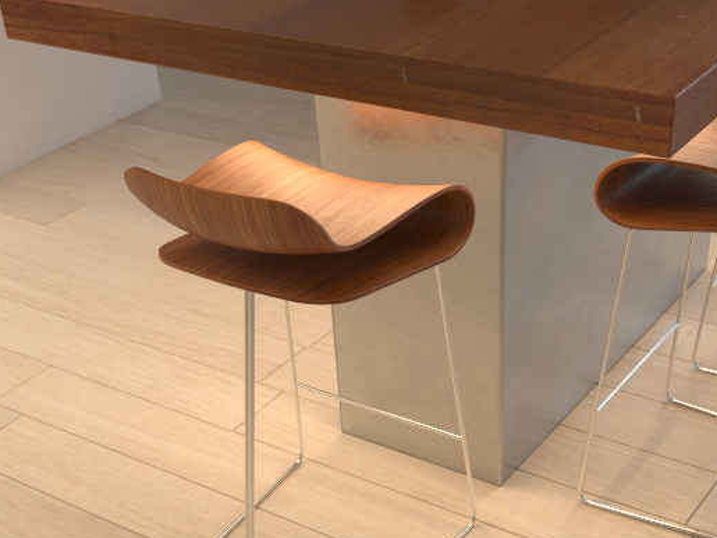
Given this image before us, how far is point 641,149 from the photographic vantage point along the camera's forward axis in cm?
146

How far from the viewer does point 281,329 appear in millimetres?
2872

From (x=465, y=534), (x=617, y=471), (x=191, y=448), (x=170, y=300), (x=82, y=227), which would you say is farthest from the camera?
(x=82, y=227)

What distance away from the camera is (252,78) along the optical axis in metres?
1.77

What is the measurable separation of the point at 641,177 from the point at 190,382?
3.73 ft

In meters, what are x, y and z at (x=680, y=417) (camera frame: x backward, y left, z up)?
(-2.45, -0.65, -0.30)

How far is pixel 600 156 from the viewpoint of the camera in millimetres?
2304

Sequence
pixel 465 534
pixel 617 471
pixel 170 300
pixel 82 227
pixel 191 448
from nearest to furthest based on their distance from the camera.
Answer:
pixel 465 534 < pixel 617 471 < pixel 191 448 < pixel 170 300 < pixel 82 227

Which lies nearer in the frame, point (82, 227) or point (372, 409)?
point (372, 409)

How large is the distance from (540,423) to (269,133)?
74.9 inches

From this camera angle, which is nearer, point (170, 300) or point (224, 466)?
point (224, 466)

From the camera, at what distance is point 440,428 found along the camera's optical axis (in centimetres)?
231

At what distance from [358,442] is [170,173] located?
5.15 feet

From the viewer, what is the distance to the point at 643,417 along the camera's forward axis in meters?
2.46

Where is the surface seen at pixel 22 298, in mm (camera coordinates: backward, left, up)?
(-3093, 845, -79)

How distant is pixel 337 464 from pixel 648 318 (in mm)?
829

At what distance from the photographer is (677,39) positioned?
5.22ft

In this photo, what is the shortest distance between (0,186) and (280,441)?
1.69 metres

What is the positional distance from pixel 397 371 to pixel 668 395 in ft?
1.97

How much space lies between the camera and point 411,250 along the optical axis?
74.1 inches

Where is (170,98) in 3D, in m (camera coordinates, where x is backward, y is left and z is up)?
(-4.36, 0.65, 0.57)

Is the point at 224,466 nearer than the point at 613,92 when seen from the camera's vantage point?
No

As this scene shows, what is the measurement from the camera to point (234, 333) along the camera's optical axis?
113 inches
